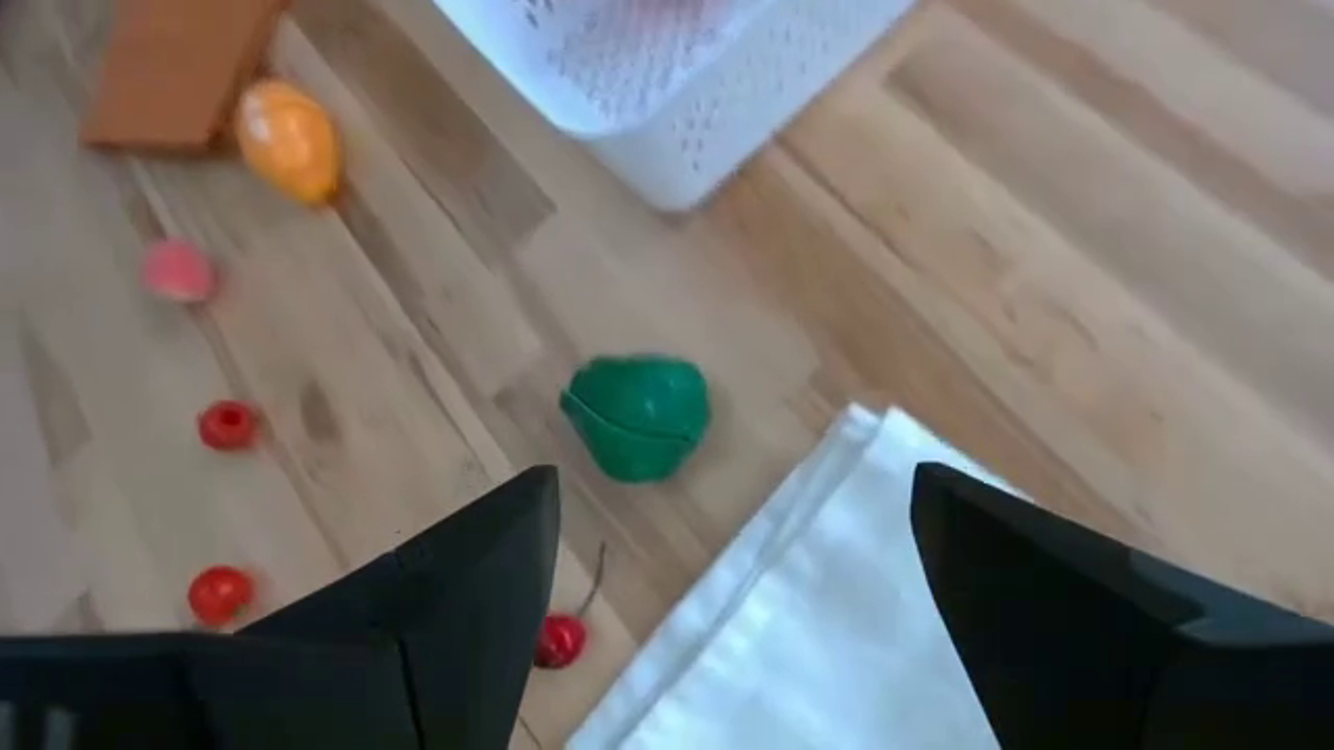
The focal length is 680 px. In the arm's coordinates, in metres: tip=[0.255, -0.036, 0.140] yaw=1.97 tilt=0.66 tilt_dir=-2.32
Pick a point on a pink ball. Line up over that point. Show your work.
Pink ball: at (178, 269)
Going straight down, the gripper lands at: (829, 516)
Gap right in the picture ≈ -0.319 m
Gap up in the picture ≈ 0.125 m
Picture right, in the arm's axes = (cos(yaw), sin(yaw)) = (cos(1.97), sin(1.97)) = (-0.389, 0.921)
Picture up, in the arm's axes = (-sin(yaw), cos(yaw)) = (-0.921, -0.389)
Move = gap right · picture right + gap up · picture up = -0.319 · (-0.389, 0.921) + 0.125 · (-0.921, -0.389) = (0.009, -0.342) m
Target = tip + move = (0.255, -0.036) + (0.009, -0.342) = (0.264, -0.378) m
Distance to move = √(0.009² + (-0.342)²) = 0.342 m
Lined up before the move (within 0.02 m)? 0.342 ≥ 0.02, so no
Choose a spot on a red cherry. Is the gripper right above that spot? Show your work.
Red cherry: at (219, 596)
Going straight down, the gripper lands at: (829, 516)
Gap right in the picture ≈ -0.266 m
Gap up in the picture ≈ -0.034 m
Picture right, in the arm's axes = (cos(yaw), sin(yaw)) = (cos(1.97), sin(1.97)) = (-0.389, 0.921)
Picture up, in the arm's axes = (-sin(yaw), cos(yaw)) = (-0.921, -0.389)
Move = gap right · picture right + gap up · picture up = -0.266 · (-0.389, 0.921) + (-0.034) · (-0.921, -0.389) = (0.135, -0.232) m
Target = tip + move = (0.255, -0.036) + (0.135, -0.232) = (0.390, -0.268) m
Distance to move = √(0.135² + (-0.232)²) = 0.268 m
Lined up (within 0.02 m)? 0.268 ≥ 0.02, so no
